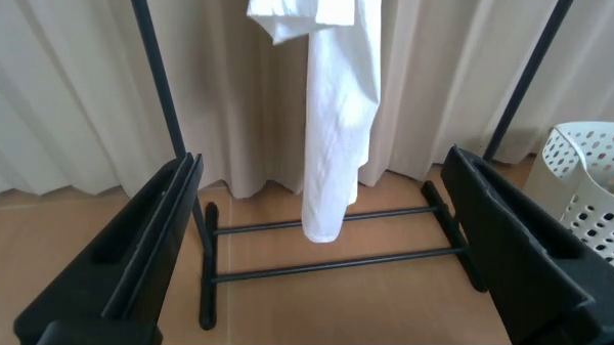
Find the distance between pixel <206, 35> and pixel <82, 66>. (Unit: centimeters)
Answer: Roughly 31.8 cm.
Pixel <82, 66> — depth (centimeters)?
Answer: Roughly 80.3 cm.
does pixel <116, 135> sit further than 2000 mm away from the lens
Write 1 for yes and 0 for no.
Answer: 0
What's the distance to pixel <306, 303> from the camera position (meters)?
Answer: Roughly 0.902 m.
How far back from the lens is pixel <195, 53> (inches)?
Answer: Roughly 32.9 in.
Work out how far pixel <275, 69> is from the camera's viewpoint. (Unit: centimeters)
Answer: Roughly 90.8 cm.
